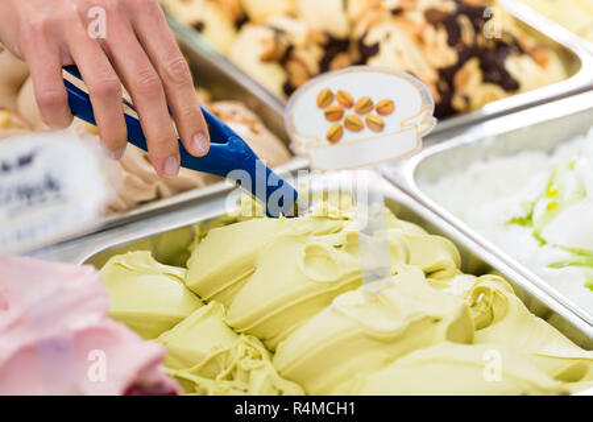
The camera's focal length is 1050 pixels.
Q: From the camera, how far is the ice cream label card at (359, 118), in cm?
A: Estimated at 54.8 cm.
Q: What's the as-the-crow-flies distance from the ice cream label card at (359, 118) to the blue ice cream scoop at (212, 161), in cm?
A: It comes to 8.7 cm.
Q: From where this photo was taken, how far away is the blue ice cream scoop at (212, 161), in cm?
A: Depth: 50.8 cm.
